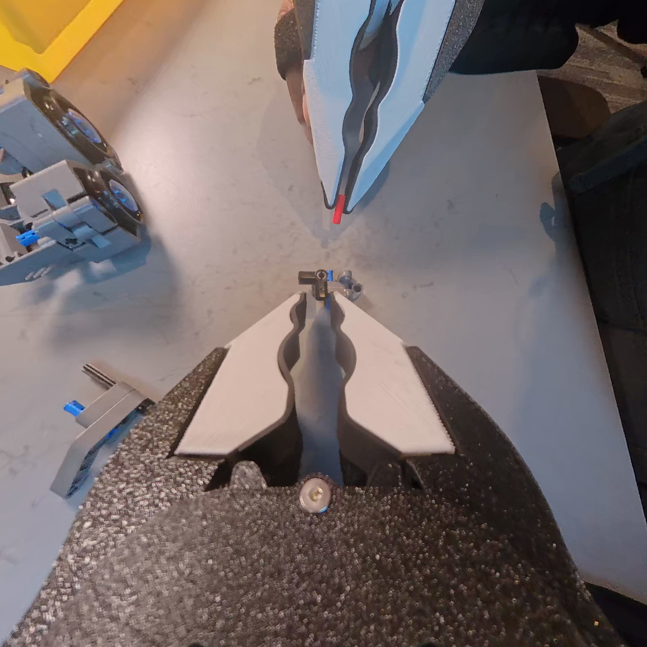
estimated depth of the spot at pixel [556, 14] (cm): 24
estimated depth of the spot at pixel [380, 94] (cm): 14
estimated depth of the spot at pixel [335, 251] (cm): 18
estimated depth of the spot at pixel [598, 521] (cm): 16
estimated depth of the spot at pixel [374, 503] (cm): 5
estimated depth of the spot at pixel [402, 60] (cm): 13
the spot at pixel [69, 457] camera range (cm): 11
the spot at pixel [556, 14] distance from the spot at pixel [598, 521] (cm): 40
